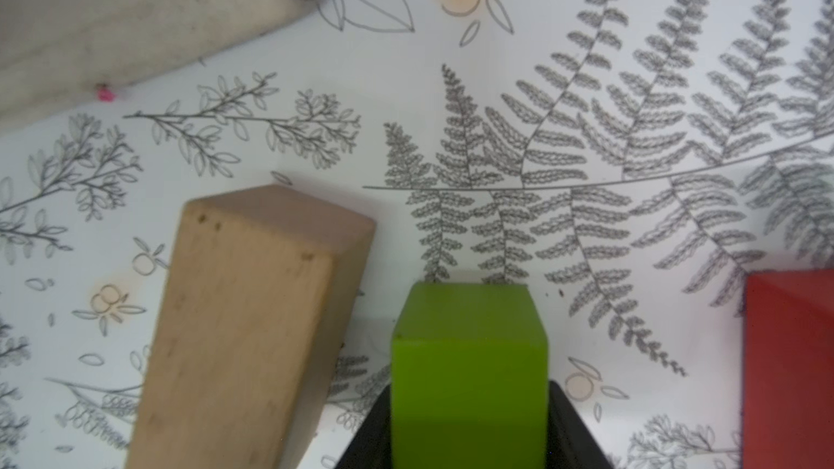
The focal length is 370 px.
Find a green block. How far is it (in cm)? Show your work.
Location: (469, 342)
Endpoints: (390, 401), (547, 403)
Size in the image = sqrt((547 - 390)**2 + (403 - 401)**2) = 157 px
True size ~ 3.0 cm
Depth = focal length * true size / size in the image = 370 * 3.0 / 157 = 7.1 cm
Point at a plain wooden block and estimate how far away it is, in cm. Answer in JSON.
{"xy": [272, 249], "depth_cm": 6.7}
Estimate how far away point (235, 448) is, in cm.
7.1
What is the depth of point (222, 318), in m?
0.069
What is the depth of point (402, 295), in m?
0.098
